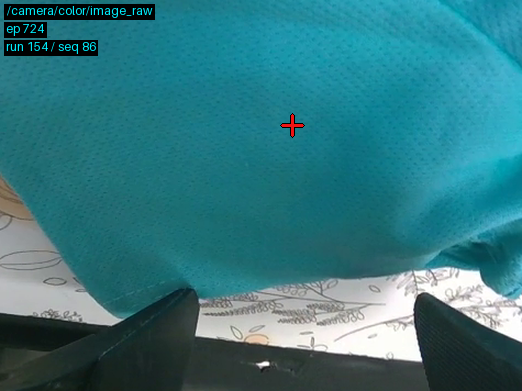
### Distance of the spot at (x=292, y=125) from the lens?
10.1 cm

